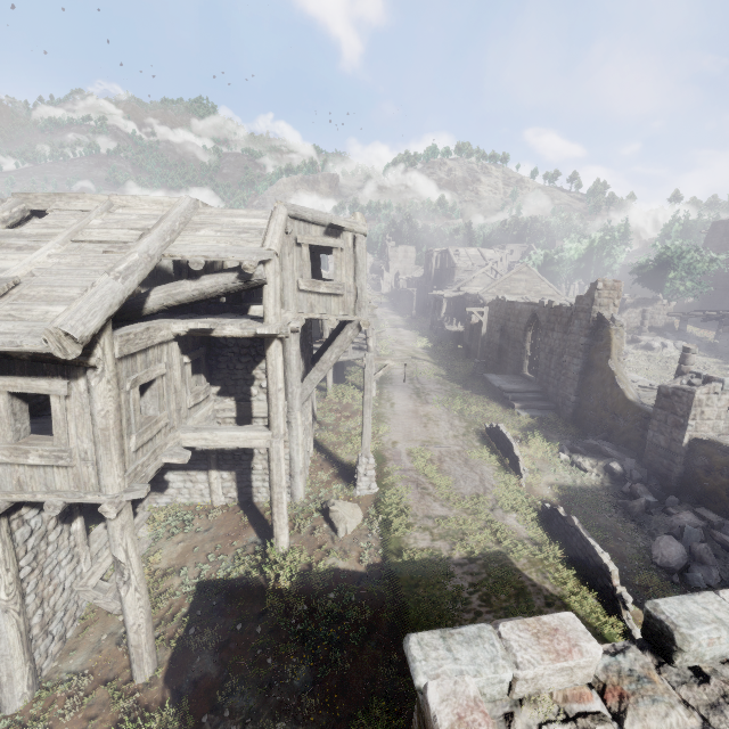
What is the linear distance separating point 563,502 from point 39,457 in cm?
1417

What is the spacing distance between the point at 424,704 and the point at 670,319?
135 feet

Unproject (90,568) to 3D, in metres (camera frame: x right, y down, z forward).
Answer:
(-6.82, 5.09, 9.07)

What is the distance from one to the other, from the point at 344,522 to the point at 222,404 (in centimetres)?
512

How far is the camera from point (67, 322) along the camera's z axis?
547 cm

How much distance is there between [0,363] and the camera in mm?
6230

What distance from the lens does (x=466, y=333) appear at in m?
31.7

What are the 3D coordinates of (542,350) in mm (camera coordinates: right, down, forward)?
(10232, -817, 20922)

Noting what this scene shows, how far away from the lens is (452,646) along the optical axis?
8.62ft

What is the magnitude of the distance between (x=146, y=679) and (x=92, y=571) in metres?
3.01

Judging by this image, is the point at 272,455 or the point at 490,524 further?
the point at 490,524

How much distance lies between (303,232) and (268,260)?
2550 millimetres

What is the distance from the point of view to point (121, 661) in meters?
7.88

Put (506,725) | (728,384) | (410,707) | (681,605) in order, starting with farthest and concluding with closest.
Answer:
(728,384) → (410,707) → (681,605) → (506,725)

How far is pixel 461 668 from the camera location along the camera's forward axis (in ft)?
8.14

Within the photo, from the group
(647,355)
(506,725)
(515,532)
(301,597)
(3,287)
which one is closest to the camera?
(506,725)

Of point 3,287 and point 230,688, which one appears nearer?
point 3,287

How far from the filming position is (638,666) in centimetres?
286

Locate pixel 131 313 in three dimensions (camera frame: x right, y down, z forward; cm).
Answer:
(-532, -116, 833)

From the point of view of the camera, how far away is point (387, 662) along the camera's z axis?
7848mm

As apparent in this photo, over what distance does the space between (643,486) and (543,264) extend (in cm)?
3993

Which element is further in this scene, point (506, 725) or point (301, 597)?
point (301, 597)

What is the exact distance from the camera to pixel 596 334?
16.7m
